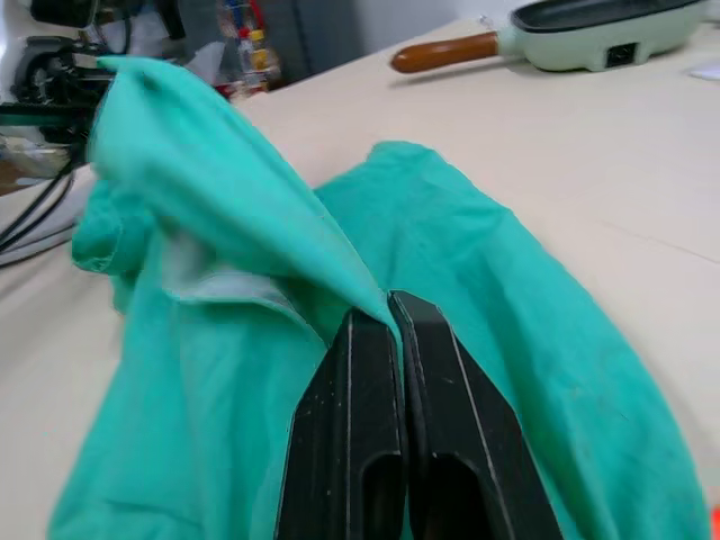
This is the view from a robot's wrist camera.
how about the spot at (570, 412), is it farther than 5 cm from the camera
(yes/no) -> Yes.
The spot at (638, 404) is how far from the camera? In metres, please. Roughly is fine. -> Its depth is about 0.12 m.
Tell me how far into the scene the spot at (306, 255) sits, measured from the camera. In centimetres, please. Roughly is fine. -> Looks like 9 cm.
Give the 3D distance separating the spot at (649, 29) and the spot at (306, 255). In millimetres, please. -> About 497 mm apart.
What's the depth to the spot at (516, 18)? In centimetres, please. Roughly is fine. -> The camera is 53 cm from the spot at (516, 18).
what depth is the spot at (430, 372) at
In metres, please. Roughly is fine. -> 0.07 m, roughly.
